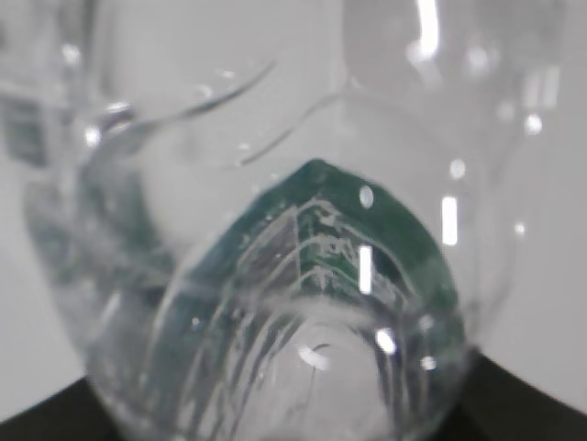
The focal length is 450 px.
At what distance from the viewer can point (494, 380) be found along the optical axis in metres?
0.075

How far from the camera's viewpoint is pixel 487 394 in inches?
2.74

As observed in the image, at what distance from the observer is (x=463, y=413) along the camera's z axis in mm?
65

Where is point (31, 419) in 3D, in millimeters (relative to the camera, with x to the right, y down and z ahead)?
(-37, 30, 63)

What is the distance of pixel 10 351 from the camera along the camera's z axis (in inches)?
12.59

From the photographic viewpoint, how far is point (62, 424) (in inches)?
2.41

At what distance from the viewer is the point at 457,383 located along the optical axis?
2.98 inches

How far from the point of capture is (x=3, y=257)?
1.068 feet

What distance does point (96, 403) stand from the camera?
67 mm

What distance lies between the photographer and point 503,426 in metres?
0.061
